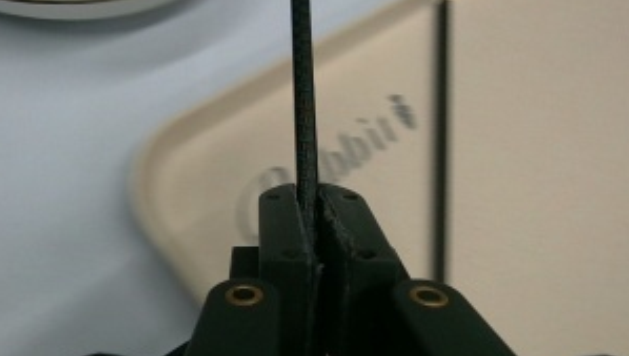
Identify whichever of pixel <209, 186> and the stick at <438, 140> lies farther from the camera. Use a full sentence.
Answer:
In terms of distance to the camera, between pixel <209, 186> and the stick at <438, 140> the larger belongs to the stick at <438, 140>.
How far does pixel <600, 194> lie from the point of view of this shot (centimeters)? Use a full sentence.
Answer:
Looking through the camera, pixel <600, 194> is about 22.0cm away.
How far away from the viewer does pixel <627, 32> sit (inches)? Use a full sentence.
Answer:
The range from the camera to pixel <627, 32> is 11.4in.
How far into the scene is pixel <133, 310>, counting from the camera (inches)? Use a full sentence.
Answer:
From the viewpoint of this photo, pixel <133, 310> is 5.9in away.
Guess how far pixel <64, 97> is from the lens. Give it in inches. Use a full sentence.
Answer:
Relative to the camera, pixel <64, 97> sits at a depth of 7.3in.
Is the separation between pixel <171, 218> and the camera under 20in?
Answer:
yep
